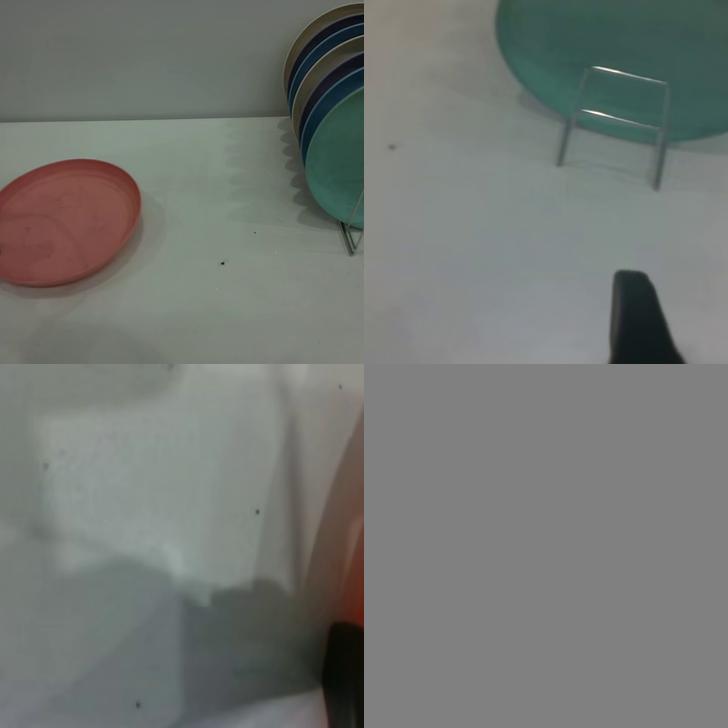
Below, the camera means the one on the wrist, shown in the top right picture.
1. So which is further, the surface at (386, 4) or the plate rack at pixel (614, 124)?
surface at (386, 4)
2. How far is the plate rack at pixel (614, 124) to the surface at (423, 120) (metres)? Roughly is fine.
0.17
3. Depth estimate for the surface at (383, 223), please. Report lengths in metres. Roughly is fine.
0.44
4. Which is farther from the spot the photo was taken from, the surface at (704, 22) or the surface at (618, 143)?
surface at (618, 143)
